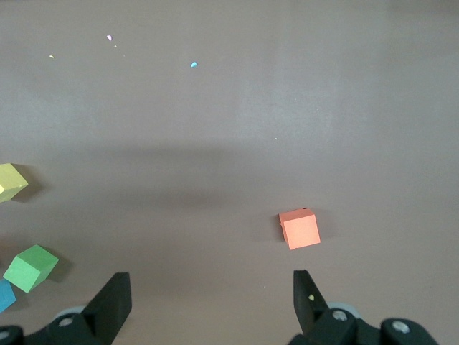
> Estimate the distance between the fingertips and the orange block at pixel <298, 223>.
15.8 in in a straight line.
